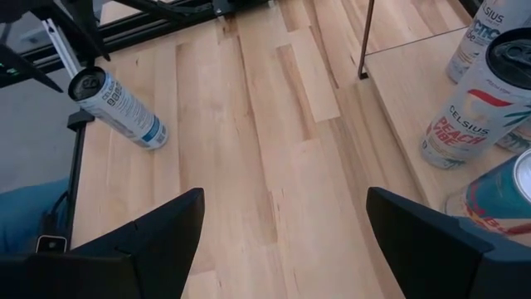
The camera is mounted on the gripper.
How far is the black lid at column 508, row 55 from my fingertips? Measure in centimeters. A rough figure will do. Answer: 20
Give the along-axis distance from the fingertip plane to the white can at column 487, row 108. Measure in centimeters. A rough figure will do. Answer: 11
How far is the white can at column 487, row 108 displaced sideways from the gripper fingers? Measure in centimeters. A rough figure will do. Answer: right by 16
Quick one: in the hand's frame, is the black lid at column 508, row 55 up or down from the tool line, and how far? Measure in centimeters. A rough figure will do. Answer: up by 5
